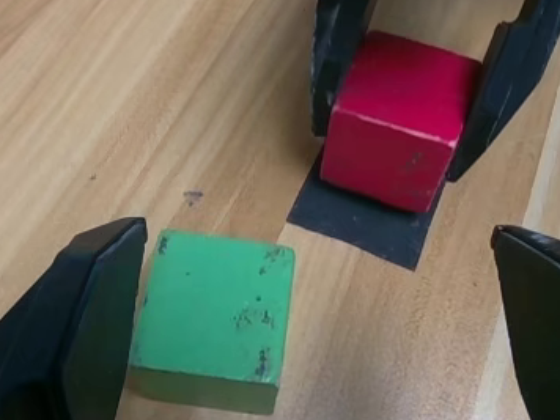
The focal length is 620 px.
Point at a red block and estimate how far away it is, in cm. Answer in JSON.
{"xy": [403, 101], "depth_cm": 19.2}
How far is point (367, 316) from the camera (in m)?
0.206
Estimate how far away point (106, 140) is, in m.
0.237
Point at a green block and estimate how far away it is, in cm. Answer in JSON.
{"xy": [211, 329], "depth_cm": 16.1}
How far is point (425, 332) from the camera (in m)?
0.204
